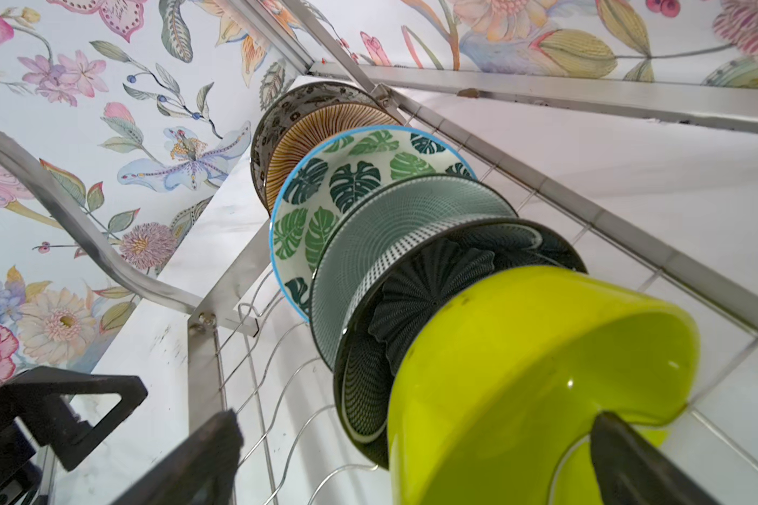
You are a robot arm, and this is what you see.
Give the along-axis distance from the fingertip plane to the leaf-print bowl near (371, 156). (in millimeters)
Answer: 122 mm
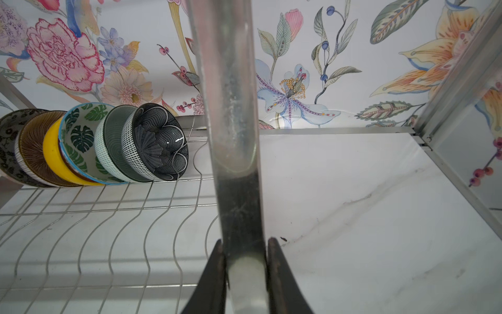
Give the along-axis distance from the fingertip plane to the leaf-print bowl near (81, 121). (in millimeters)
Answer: 169 mm
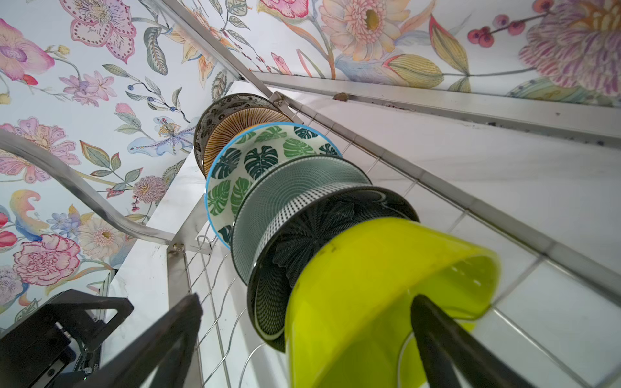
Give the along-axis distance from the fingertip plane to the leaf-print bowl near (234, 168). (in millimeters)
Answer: 101 mm
